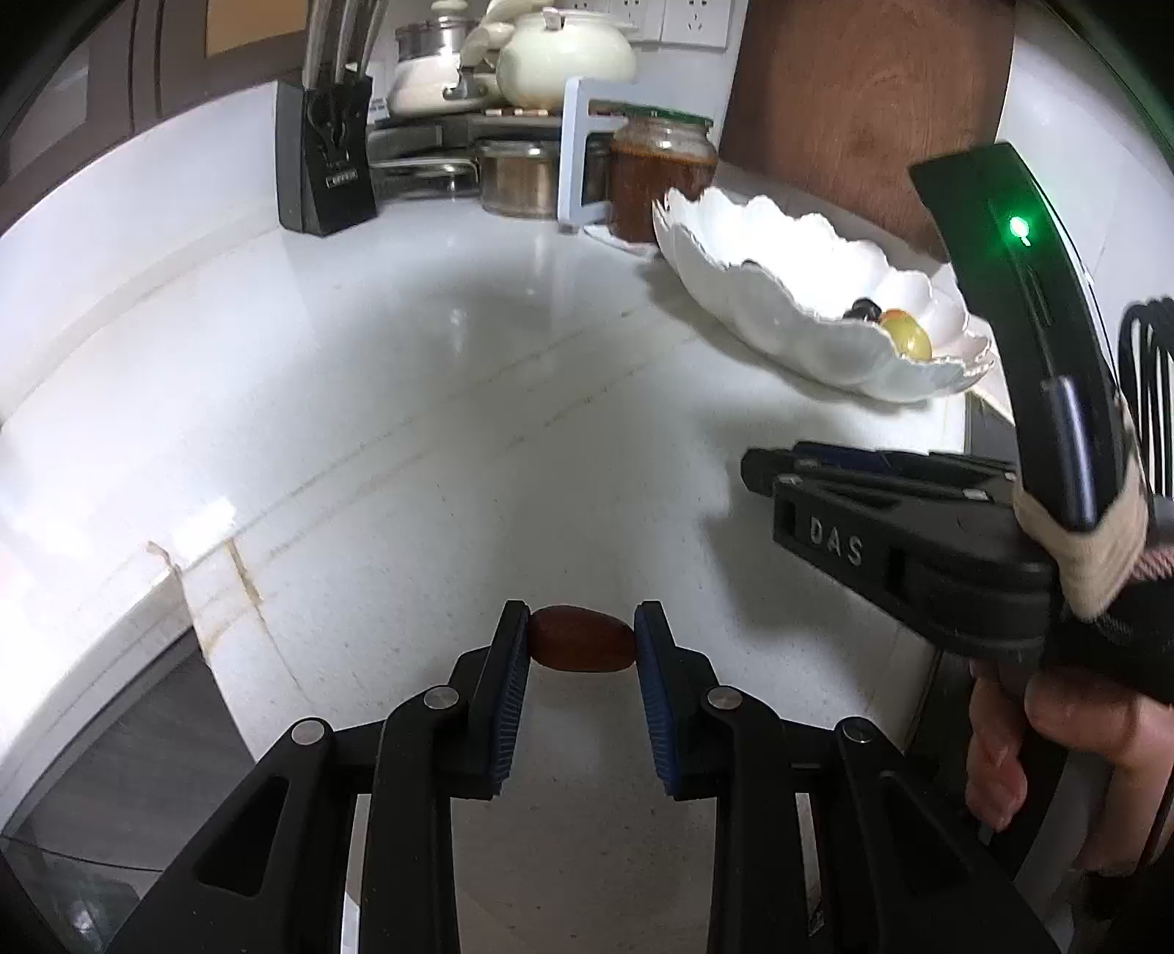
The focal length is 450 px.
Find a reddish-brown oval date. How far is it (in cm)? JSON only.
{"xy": [580, 637], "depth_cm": 11.2}
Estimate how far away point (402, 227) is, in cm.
41.5
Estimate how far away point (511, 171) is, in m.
0.384
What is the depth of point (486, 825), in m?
0.105
